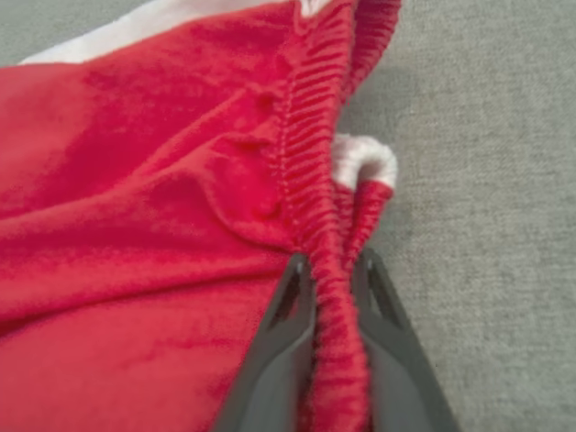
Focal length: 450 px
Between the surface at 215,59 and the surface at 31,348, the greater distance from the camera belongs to the surface at 215,59.
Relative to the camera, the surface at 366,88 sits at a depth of 14 centimetres.
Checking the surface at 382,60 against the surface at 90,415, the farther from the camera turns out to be the surface at 382,60.
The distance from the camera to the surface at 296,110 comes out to 10 centimetres.
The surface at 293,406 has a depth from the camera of 7 centimetres.
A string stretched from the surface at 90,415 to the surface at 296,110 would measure 7 centimetres.
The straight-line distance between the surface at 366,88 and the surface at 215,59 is 5 centimetres.
